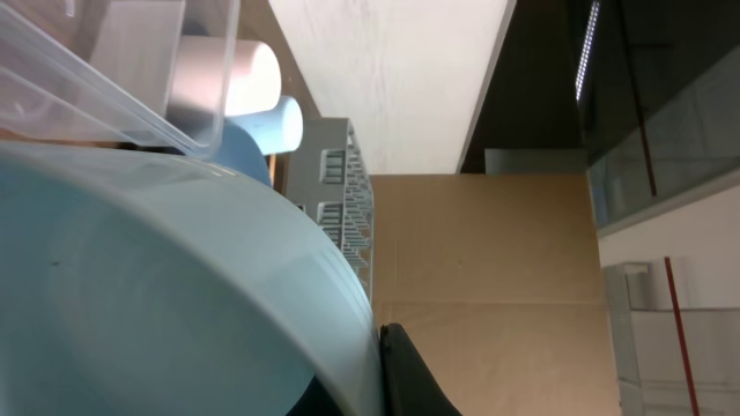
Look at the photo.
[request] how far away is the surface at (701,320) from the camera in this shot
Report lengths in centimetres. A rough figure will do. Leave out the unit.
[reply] 211
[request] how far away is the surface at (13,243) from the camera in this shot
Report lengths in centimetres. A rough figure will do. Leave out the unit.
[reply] 10
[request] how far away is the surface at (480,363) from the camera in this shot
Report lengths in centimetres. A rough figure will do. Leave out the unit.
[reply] 107
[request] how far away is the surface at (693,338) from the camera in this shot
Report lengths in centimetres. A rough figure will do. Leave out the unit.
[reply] 219
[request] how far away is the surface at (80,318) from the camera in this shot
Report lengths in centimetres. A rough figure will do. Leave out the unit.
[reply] 12
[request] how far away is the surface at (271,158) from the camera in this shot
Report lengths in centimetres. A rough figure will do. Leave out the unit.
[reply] 54
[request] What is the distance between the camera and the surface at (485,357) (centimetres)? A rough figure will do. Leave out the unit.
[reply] 107
